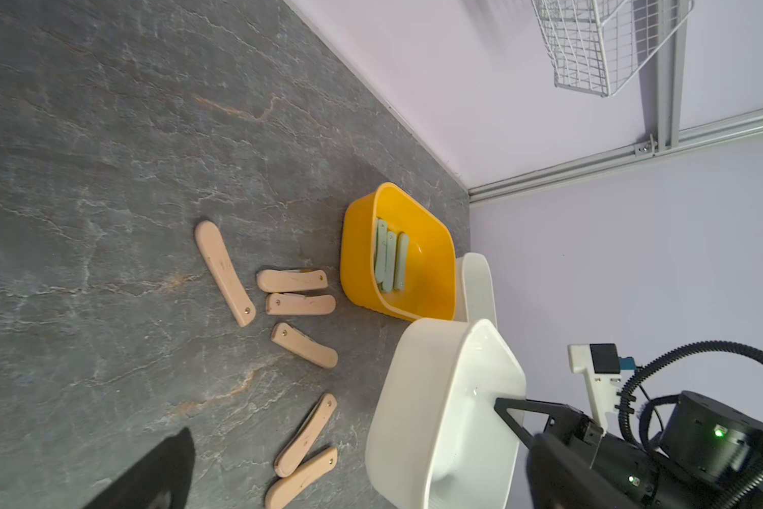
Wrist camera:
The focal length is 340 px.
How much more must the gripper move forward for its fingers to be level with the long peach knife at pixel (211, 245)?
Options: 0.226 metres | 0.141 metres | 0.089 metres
0.226 metres

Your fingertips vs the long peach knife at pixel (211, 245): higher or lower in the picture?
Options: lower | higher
lower

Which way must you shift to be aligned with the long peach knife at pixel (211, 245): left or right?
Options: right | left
left

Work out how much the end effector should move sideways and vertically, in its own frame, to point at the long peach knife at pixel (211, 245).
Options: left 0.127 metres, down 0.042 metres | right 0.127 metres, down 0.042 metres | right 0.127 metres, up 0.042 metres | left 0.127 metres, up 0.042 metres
left 0.127 metres, down 0.042 metres

